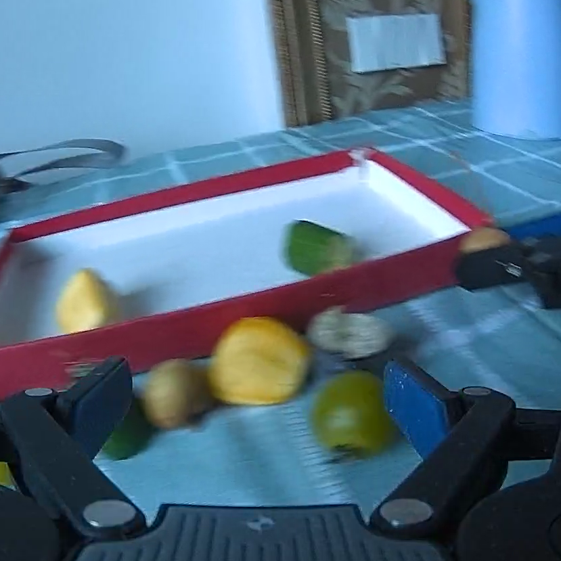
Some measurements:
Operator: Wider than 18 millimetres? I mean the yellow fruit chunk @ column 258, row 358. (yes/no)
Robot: yes
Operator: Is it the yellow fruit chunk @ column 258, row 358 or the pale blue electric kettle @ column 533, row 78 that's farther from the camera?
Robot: the pale blue electric kettle
